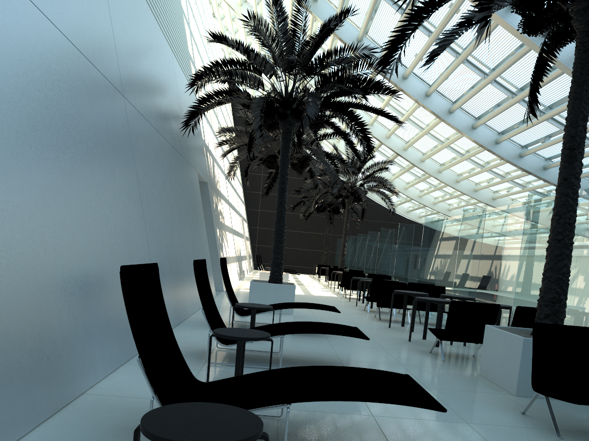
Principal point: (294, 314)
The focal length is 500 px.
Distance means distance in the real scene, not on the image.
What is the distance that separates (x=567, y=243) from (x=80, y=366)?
17.4ft

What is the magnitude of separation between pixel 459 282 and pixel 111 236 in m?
7.89

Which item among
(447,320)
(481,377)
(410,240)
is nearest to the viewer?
(481,377)

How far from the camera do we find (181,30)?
1358 cm

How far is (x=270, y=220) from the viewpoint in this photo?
3554cm

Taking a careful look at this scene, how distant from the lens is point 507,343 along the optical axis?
572 centimetres

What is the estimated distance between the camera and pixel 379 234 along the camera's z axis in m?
22.0

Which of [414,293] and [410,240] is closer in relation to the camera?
[414,293]

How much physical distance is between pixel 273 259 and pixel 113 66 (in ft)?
18.5

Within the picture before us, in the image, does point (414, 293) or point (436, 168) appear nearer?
point (414, 293)

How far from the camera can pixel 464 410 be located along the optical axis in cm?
472

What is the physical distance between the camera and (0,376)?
303 cm

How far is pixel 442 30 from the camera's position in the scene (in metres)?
13.0

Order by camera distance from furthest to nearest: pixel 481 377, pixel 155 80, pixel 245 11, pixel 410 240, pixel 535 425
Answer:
1. pixel 245 11
2. pixel 410 240
3. pixel 155 80
4. pixel 481 377
5. pixel 535 425

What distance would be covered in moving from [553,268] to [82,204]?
5119mm

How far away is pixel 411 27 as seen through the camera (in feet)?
20.8

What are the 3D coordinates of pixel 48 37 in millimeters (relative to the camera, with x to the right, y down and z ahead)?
(-2184, -2456, 4454)

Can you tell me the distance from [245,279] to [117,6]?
51.6 feet

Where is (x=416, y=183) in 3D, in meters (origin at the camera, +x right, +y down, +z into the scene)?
(6.54, -6.97, 26.82)

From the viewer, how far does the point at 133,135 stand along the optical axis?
22.9 feet

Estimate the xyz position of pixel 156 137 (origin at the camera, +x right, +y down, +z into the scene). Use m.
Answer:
(-2.33, -2.97, 8.44)

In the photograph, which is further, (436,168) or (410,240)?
(436,168)

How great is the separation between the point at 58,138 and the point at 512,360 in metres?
5.07
